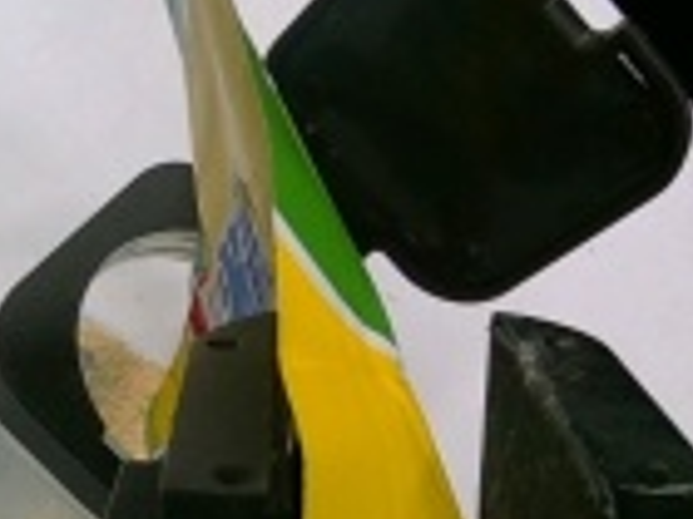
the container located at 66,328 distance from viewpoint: 205 millimeters
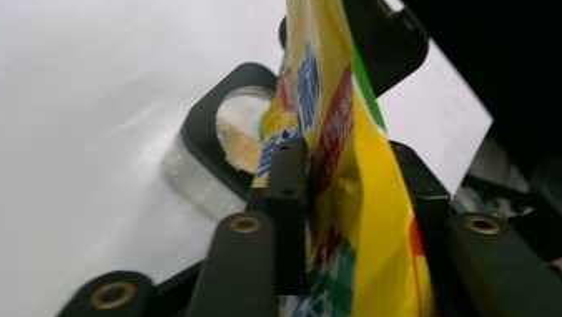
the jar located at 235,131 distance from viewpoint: 295 millimeters
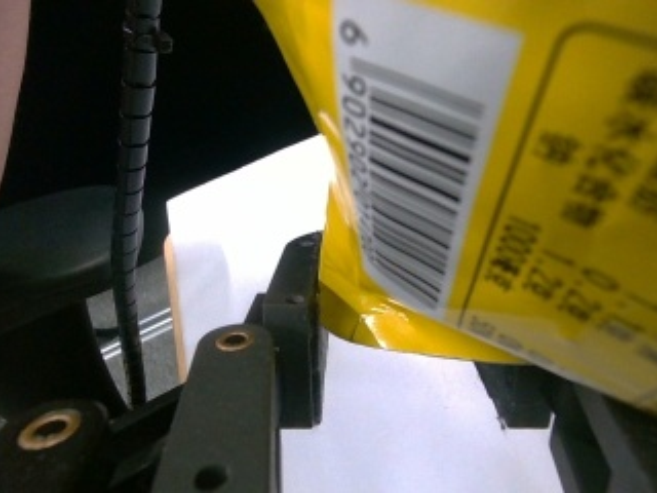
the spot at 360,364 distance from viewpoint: 216 millimeters
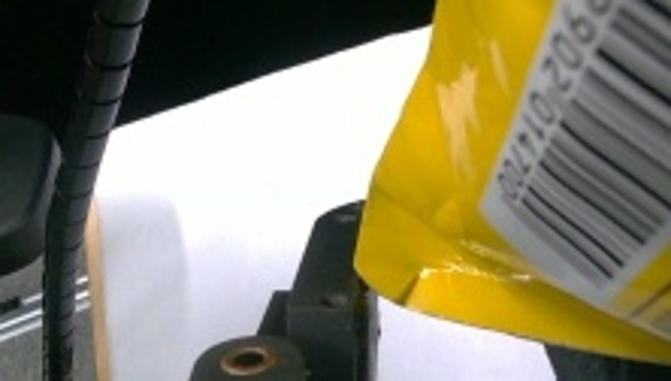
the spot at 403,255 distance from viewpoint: 76 millimeters
